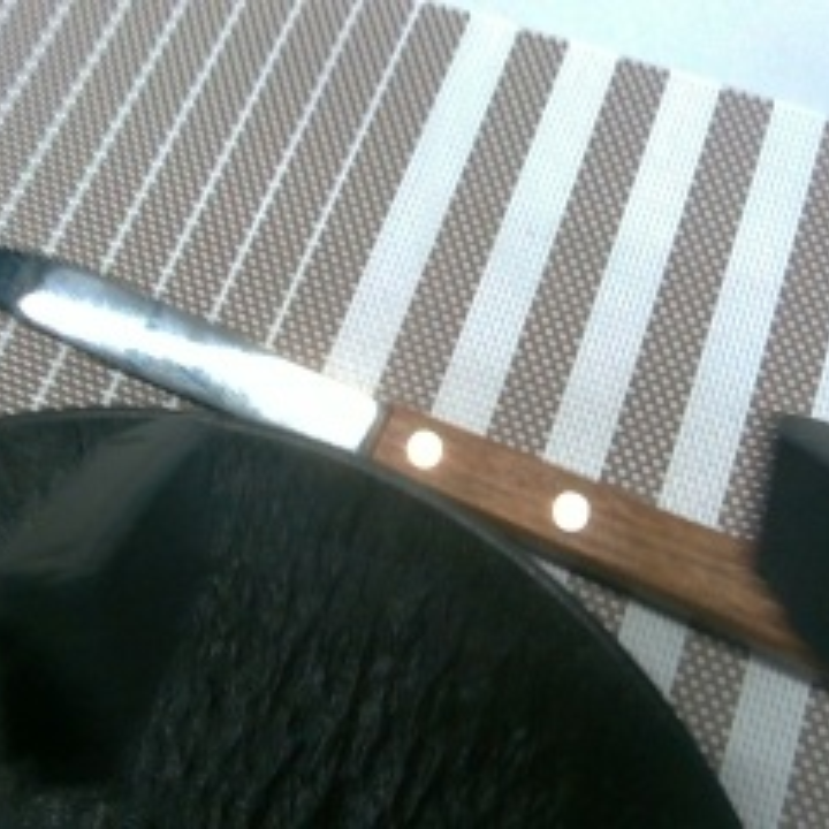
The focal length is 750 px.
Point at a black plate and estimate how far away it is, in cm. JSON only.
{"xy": [398, 692], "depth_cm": 11.7}
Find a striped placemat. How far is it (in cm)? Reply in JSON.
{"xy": [585, 250], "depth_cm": 15.1}
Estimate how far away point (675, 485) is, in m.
0.139
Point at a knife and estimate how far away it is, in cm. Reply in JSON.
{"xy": [606, 533], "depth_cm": 12.6}
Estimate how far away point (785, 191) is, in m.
0.153
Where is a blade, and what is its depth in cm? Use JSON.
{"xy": [91, 312], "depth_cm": 15.0}
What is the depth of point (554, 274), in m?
0.150
